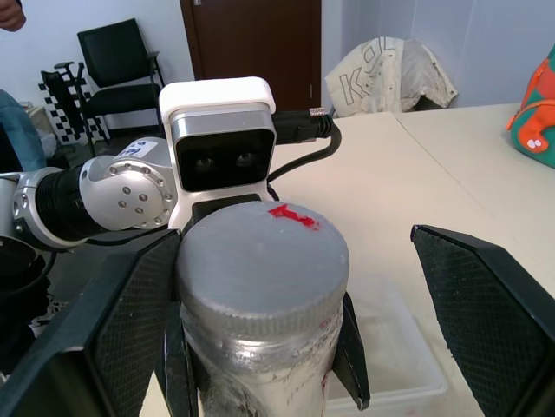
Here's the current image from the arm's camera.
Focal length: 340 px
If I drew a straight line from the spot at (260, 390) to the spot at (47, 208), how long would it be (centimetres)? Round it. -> Around 23cm, point to point.
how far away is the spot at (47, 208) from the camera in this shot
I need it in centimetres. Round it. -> Around 25cm.
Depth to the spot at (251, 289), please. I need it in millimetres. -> Looks like 80mm.
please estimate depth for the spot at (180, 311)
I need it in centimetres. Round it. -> About 9cm.
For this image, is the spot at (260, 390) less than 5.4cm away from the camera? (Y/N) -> N.
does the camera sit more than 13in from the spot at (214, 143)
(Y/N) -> N.
